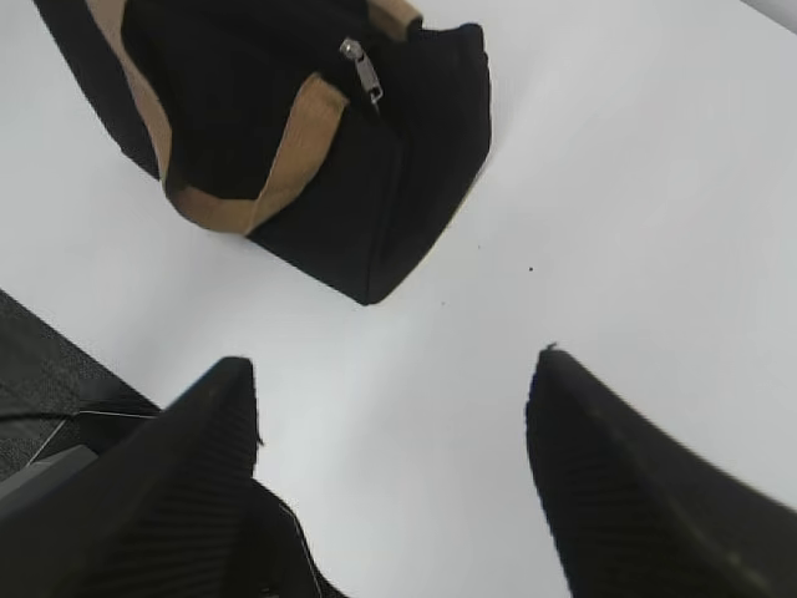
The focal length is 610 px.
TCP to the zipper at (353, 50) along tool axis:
22 centimetres
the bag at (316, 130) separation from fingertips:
22 centimetres
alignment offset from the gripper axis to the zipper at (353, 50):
Left 2 centimetres and up 5 centimetres
